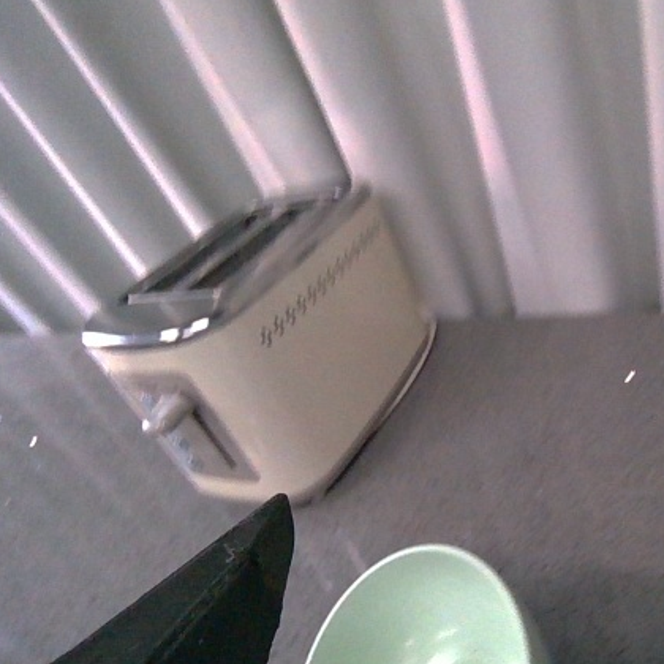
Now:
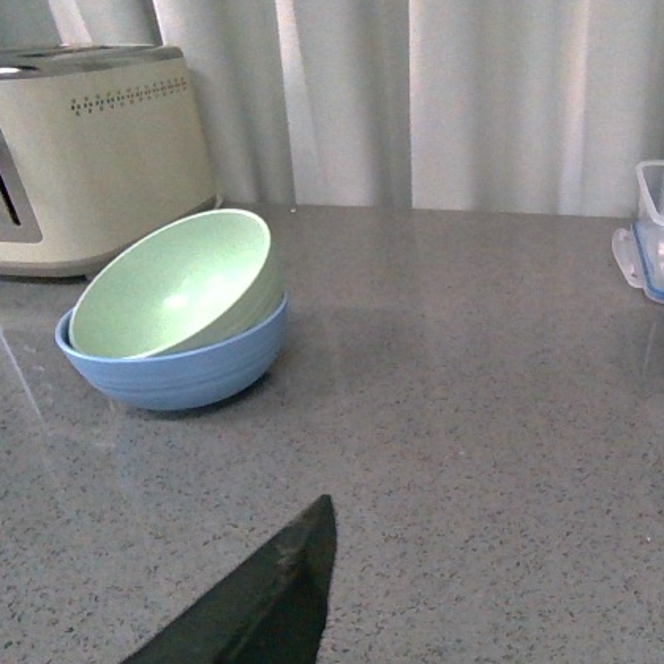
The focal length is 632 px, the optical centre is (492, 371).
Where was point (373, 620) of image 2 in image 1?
out of view
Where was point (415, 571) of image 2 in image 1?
out of view
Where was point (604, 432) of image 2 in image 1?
out of view
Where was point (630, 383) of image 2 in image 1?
out of view
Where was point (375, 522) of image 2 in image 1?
out of view
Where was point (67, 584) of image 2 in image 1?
out of view
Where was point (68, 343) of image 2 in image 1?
out of view
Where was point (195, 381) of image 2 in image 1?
out of view
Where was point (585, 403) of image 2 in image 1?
out of view
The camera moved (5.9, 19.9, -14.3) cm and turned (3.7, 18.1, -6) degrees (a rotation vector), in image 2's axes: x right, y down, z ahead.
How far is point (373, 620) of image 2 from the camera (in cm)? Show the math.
In image 1: out of view, so can't triangulate
Depth ≈ 26.2 cm
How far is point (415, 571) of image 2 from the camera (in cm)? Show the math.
In image 1: out of view, so can't triangulate
Depth ≈ 28.5 cm
